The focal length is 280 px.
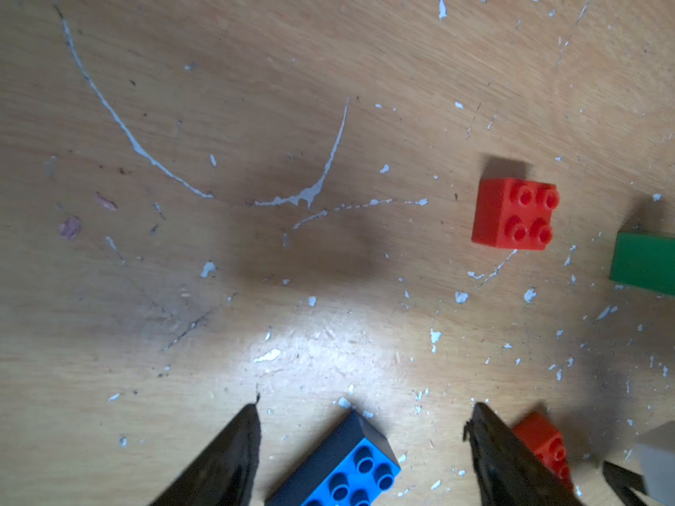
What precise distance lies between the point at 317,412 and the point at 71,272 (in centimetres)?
11.9

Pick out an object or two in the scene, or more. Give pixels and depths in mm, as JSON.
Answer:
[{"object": "blue brick", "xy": [352, 469], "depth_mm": 137}]

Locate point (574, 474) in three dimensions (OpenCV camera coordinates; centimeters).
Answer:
(19.4, 17.0, 21.5)

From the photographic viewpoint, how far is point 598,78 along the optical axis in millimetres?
153

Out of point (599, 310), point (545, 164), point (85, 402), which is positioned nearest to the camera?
point (85, 402)

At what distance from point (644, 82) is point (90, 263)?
0.302 meters

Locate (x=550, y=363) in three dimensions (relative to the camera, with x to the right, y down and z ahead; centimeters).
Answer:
(14.7, 7.2, 18.4)

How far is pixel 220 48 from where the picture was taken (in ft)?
0.365

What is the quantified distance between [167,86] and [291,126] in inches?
1.79

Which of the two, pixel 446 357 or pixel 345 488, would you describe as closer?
pixel 345 488

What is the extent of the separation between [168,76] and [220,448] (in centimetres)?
11.7

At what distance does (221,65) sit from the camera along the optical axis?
4.42 inches

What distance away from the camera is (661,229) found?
18.8cm

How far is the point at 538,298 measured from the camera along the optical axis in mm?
171

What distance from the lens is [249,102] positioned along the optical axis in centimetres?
11.6

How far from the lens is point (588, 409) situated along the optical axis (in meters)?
0.204

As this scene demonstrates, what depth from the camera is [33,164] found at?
0.106 m

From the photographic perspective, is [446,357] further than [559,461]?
No
